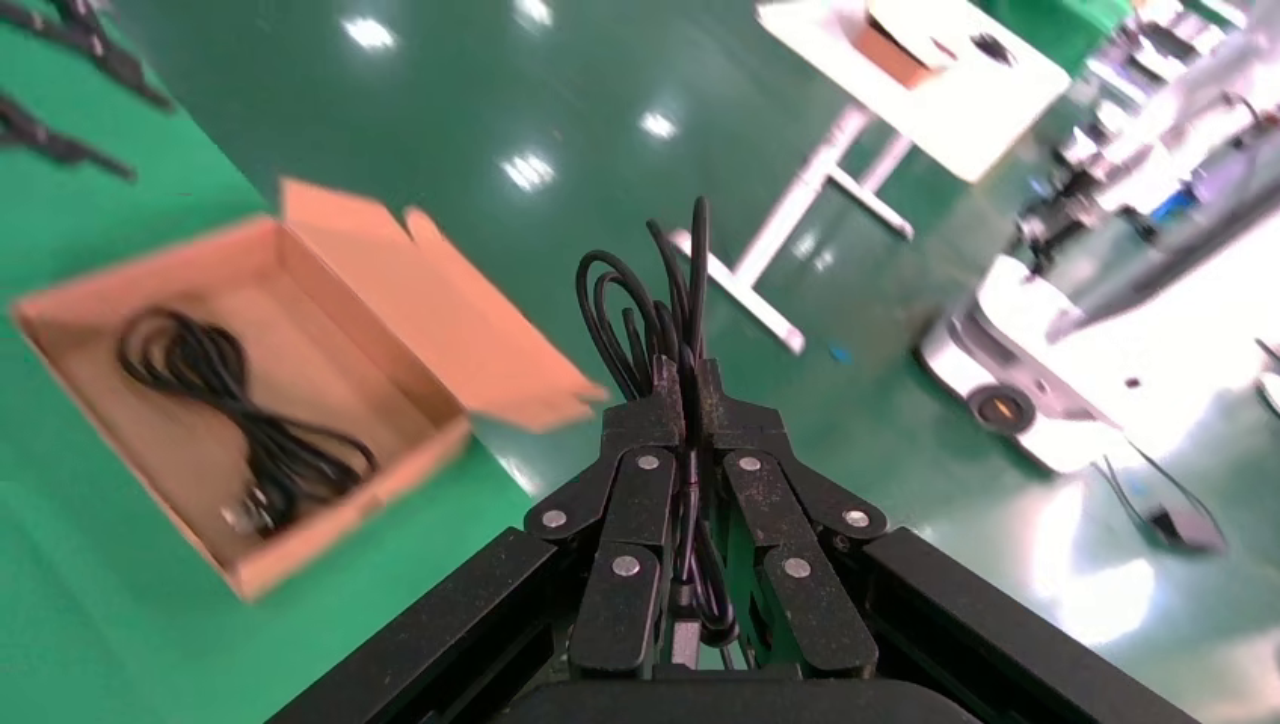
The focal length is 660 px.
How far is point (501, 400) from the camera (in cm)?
57.5
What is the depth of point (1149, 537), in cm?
205.6
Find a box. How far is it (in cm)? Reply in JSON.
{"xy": [393, 346], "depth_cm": 51.8}
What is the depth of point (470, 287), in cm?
68.8
